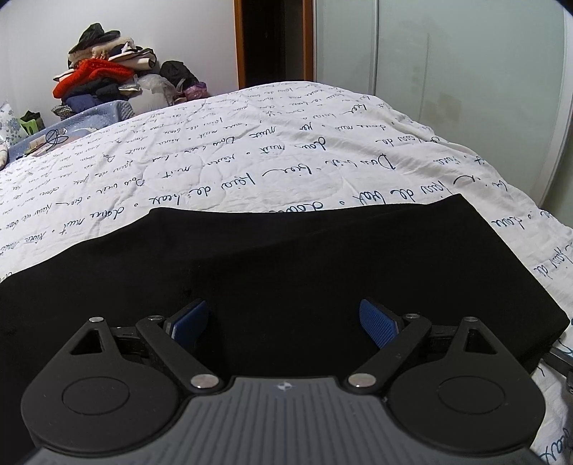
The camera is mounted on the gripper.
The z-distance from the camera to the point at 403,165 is 28cm.
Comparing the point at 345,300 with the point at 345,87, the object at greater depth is the point at 345,87.
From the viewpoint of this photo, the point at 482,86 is 43cm away.
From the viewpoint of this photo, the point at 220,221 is 21cm away.
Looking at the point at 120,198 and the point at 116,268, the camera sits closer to the point at 116,268.
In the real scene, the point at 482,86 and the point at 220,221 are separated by 67cm, point to point.
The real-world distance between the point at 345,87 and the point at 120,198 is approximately 121cm.
